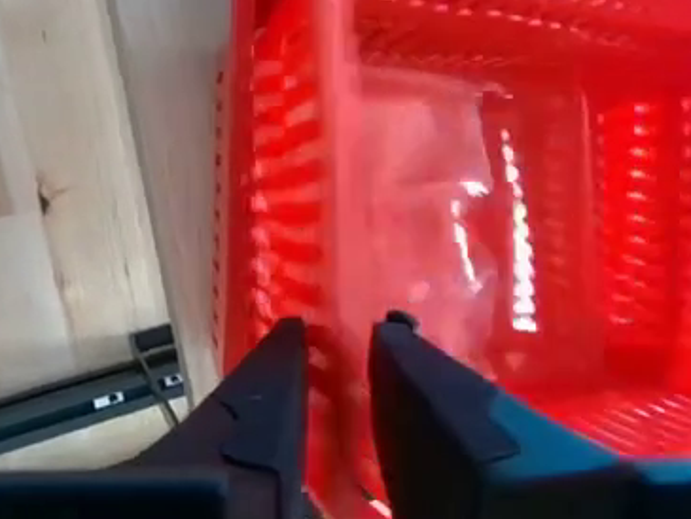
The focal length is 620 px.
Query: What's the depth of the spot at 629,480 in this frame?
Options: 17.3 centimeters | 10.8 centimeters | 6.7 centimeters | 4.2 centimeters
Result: 4.2 centimeters
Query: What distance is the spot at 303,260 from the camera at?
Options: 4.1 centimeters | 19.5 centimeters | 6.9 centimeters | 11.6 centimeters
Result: 11.6 centimeters
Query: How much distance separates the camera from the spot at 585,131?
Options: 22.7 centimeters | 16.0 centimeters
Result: 22.7 centimeters
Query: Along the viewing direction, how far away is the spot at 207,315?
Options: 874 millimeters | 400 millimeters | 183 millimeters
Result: 183 millimeters
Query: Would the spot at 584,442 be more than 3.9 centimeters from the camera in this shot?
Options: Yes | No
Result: Yes
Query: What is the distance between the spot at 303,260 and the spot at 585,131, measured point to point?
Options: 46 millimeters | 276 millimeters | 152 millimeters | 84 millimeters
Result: 152 millimeters
